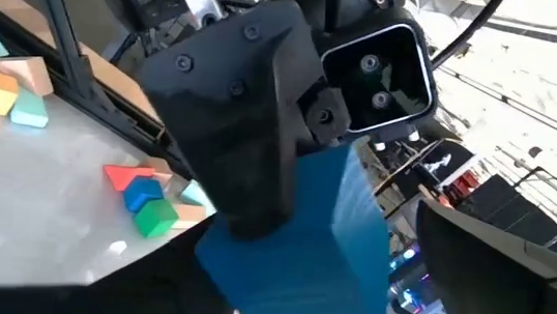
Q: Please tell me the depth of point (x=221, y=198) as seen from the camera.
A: roughly 7.4 cm
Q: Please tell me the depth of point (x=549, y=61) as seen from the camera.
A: roughly 307.3 cm
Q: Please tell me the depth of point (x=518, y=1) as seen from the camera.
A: roughly 311.3 cm
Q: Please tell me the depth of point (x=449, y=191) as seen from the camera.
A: roughly 342.3 cm
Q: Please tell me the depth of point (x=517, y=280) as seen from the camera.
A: roughly 6.0 cm
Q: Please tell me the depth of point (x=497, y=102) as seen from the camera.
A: roughly 366.1 cm
